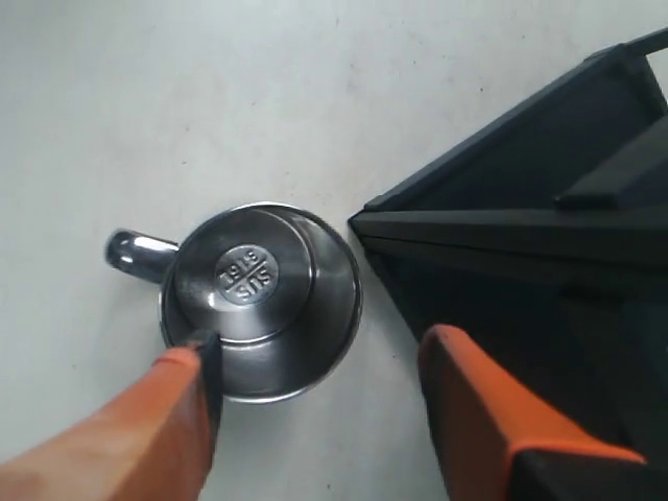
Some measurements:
* **d(the mug seen at (261, 297), point (578, 282)) (centimetres):** 17.7
* **d(point (470, 48), point (498, 480)) (centimetres):** 29.2
* **d(point (22, 225), point (408, 448)) (centimetres):** 24.7
